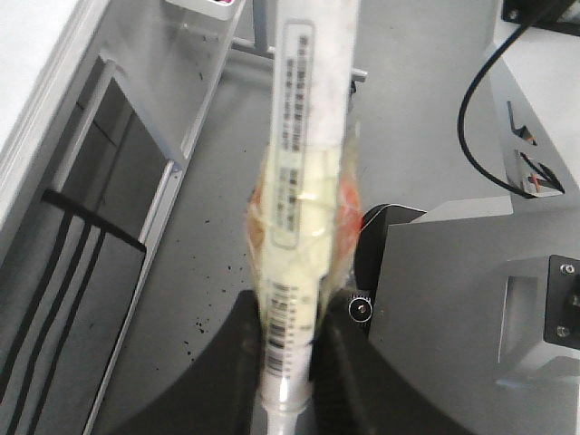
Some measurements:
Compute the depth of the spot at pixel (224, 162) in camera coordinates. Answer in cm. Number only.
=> 117.0
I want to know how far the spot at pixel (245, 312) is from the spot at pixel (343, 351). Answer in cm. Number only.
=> 2.5
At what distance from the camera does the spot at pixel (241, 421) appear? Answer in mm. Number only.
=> 65
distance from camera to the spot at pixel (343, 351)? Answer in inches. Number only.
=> 3.4
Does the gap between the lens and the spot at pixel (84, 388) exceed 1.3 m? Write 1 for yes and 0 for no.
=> 0
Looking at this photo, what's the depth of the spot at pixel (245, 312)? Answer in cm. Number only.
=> 10.0
